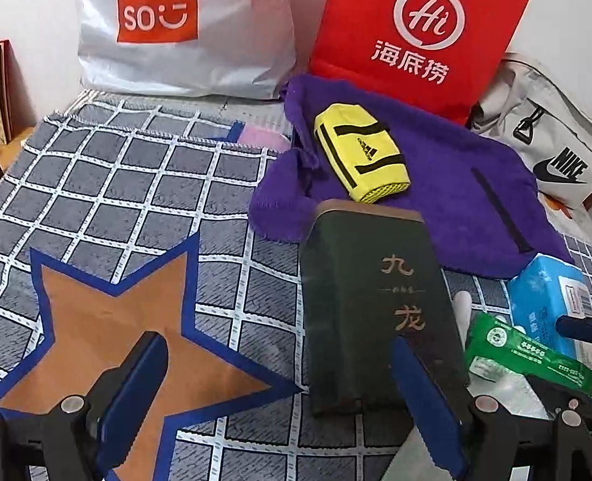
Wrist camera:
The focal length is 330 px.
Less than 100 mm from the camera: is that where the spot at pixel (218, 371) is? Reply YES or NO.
NO

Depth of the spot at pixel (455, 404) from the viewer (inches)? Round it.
Approx. 3 in

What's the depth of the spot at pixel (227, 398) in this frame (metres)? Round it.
Approx. 0.17 m

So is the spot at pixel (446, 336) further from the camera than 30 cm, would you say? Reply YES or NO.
NO

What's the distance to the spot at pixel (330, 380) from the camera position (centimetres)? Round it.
Approx. 15 cm

